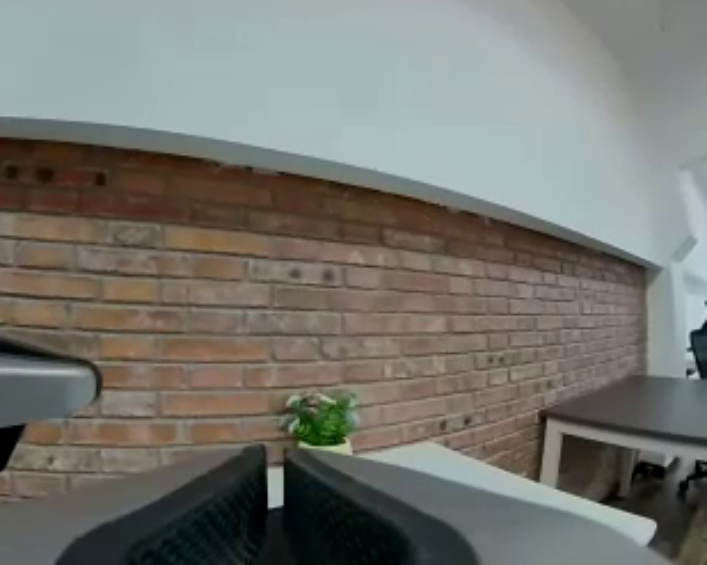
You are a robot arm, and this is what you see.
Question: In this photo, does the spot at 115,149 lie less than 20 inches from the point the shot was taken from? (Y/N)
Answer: N

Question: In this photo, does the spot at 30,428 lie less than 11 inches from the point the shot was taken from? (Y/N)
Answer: N

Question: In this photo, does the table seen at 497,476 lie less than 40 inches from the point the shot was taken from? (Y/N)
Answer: Y

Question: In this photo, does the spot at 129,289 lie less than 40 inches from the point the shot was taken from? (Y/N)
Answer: Y

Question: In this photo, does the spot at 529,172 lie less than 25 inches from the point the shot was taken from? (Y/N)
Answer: N

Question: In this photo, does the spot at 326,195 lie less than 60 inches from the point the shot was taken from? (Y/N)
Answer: Y

